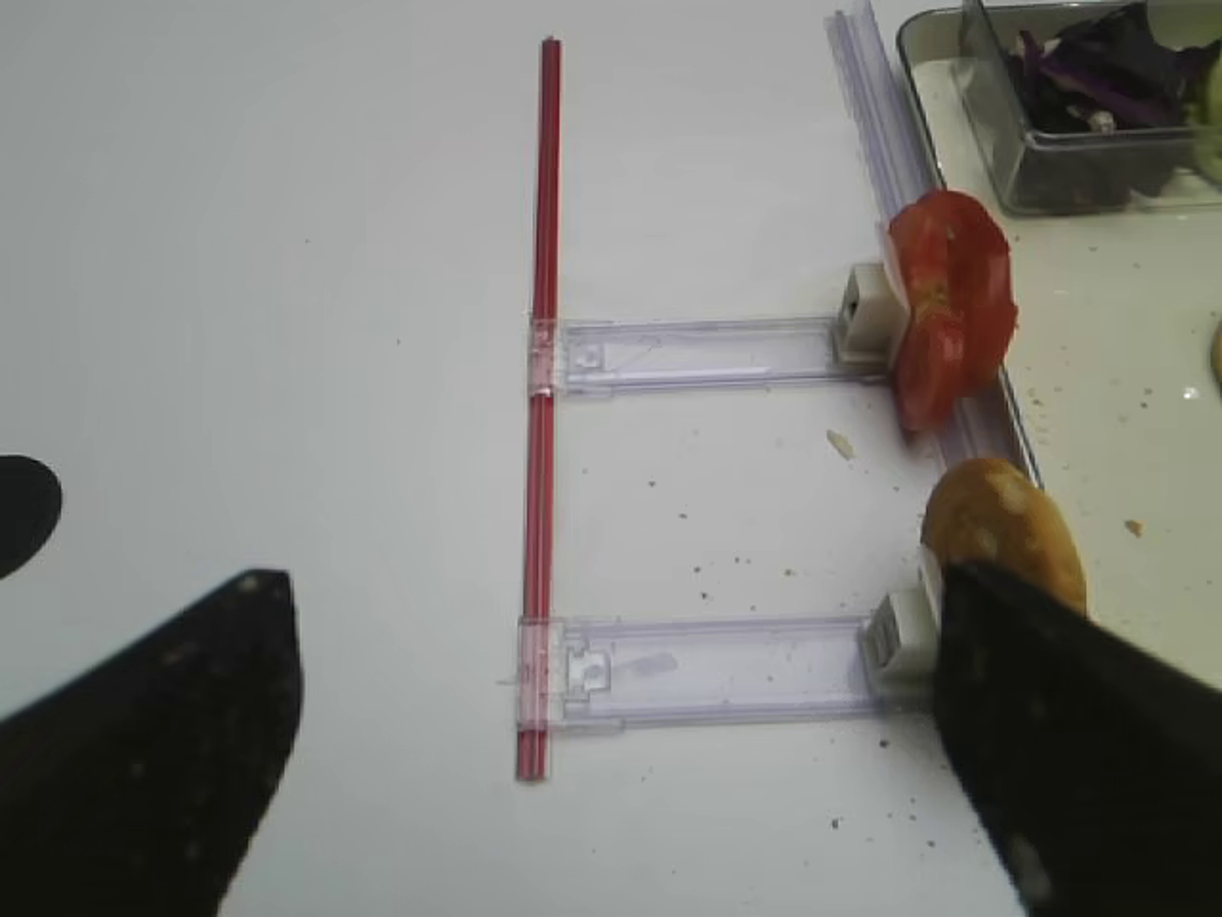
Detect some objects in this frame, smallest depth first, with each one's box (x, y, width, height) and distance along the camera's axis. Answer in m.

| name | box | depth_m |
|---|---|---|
| brown bread roll | [922, 458, 164, 157] | 0.279 |
| clear plastic rail | [519, 617, 405, 115] | 0.334 |
| red rod | [517, 38, 44, 743] | 0.370 |
| white plastic block | [834, 264, 75, 103] | 0.375 |
| black round object | [0, 455, 63, 124] | 0.384 |
| clear plastic rail | [535, 315, 351, 80] | 0.410 |
| clear plastic container | [955, 0, 267, 214] | 0.424 |
| purple leafy vegetable | [1016, 2, 206, 132] | 0.435 |

